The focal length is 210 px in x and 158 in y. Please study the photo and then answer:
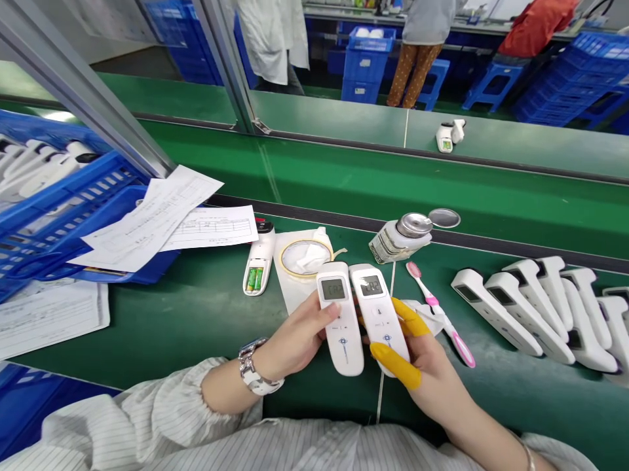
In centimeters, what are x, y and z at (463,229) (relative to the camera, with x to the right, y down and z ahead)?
(29.6, -1.6, 38.8)

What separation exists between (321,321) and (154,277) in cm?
28.1

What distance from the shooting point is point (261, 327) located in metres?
0.286

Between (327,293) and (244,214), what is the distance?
22.6 centimetres

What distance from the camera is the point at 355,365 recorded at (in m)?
0.204

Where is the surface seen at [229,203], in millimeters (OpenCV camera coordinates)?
(-170, -87, 427)

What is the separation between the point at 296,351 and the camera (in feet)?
0.621

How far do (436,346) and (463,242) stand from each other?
249 mm

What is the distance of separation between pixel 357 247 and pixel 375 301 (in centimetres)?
15.1

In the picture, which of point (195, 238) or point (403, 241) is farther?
point (195, 238)

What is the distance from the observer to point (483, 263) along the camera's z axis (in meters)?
0.334

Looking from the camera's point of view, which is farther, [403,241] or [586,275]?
[586,275]

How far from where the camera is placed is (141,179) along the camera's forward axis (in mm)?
410

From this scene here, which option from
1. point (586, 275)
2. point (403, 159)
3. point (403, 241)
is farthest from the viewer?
point (403, 159)

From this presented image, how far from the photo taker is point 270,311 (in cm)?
29.8

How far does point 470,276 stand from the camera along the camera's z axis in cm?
29.1

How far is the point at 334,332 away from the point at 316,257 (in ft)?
0.527

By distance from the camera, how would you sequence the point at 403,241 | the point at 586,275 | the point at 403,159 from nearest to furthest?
1. the point at 403,241
2. the point at 586,275
3. the point at 403,159

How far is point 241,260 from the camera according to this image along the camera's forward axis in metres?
0.357

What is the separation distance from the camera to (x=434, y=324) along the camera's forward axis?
27.1 cm

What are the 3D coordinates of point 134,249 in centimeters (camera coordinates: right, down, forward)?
(-24.7, 2.6, 29.9)

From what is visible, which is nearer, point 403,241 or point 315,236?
point 403,241

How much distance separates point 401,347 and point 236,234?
28.8 cm
